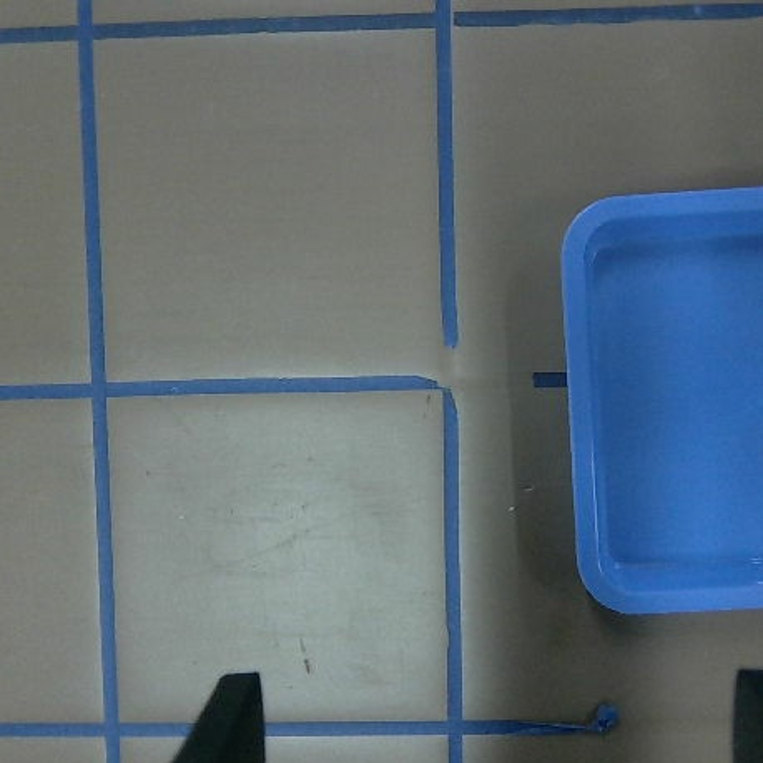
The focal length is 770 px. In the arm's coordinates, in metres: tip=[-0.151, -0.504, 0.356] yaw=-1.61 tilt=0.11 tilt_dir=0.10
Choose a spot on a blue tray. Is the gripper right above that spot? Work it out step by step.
Blue tray: at (713, 300)
Spot straight below the gripper: (474, 481)
Error right in the image ≈ 0.163 m
Error up in the image ≈ 0.118 m
Image right, in the arm's axes = (cos(yaw), sin(yaw)) = (cos(-1.61), sin(-1.61)) = (-0.039, -0.999)
Image up, in the arm's axes = (-sin(yaw), cos(yaw)) = (0.999, -0.039)
Move = error right × image right + error up × image up = 0.163 × (-0.039, -0.999) + 0.118 × (0.999, -0.039) = (0.112, -0.167) m
Goal = tip + move = (-0.151, -0.504) + (0.112, -0.167) = (-0.039, -0.671) m
Length of the move = √(0.112² + (-0.167)²) = 0.201 m
Lined up (within 0.02 m)? 0.201 ≥ 0.02, so no
